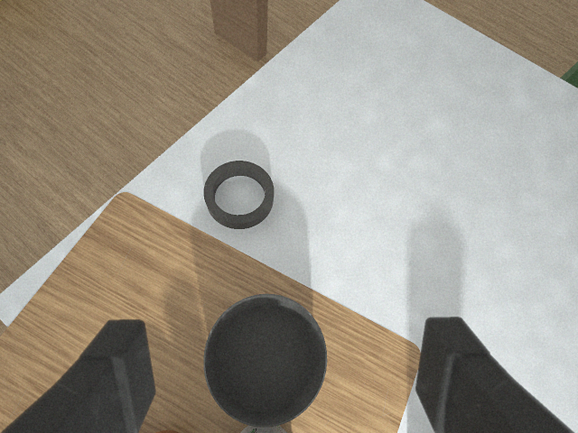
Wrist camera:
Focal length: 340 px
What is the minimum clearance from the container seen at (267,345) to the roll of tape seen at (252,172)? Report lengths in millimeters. 110 mm
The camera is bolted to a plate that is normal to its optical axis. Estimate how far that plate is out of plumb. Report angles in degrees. 68 deg
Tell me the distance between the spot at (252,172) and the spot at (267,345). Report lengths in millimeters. 246 mm
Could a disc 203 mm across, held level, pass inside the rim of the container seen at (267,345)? no
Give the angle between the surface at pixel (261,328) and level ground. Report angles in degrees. 0 deg
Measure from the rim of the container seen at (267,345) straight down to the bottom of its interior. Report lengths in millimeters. 65 mm
